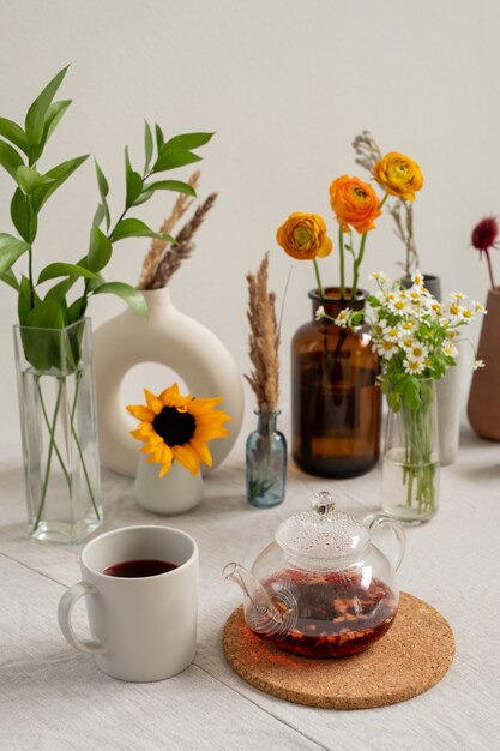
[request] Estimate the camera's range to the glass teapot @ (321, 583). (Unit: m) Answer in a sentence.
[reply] The distance from the camera to the glass teapot @ (321, 583) comes out to 1.24 m.
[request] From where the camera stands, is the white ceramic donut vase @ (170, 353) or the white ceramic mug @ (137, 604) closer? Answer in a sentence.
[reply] Of the white ceramic donut vase @ (170, 353) and the white ceramic mug @ (137, 604), the lower depth value goes to the white ceramic mug.
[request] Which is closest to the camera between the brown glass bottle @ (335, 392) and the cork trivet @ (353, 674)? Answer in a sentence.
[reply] Comparing the brown glass bottle @ (335, 392) and the cork trivet @ (353, 674), the smaller distance from the camera belongs to the cork trivet.
